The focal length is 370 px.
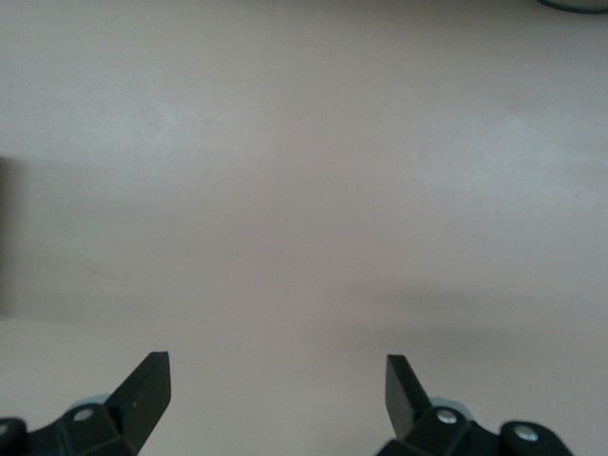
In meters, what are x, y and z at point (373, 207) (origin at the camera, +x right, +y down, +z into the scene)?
(0.104, -0.034, 0.569)

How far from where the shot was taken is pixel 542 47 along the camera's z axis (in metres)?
0.549

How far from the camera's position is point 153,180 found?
0.556 metres

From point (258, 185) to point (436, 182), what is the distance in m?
0.273

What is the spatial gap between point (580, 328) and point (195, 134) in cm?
68.3

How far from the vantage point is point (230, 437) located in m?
0.597

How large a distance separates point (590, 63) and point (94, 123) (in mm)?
752

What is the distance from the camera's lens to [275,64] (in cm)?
54.4

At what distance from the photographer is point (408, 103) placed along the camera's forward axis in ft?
1.816

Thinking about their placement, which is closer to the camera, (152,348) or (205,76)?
(205,76)

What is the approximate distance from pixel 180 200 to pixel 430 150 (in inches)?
15.39

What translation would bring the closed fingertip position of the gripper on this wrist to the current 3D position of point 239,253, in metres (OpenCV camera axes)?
(-0.092, -0.023, 0.406)

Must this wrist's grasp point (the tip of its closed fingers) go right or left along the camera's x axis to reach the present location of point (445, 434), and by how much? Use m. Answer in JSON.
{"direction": "right", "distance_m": 0.048}

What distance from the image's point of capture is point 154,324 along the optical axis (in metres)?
0.576

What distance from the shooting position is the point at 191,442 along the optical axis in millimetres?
595

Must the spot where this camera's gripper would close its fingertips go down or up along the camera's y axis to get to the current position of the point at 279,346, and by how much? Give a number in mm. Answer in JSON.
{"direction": "down", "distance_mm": 126}

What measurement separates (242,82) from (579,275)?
0.607 meters

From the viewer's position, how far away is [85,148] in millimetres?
548

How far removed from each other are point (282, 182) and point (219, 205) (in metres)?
0.102

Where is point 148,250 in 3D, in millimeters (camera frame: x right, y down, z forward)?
(-243, 32, 565)

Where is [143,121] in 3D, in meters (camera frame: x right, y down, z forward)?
(-0.243, -0.162, 0.547)

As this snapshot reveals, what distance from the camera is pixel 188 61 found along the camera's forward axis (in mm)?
540

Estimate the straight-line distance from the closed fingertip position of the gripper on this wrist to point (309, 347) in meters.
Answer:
0.442

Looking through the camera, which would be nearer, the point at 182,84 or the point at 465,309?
the point at 182,84
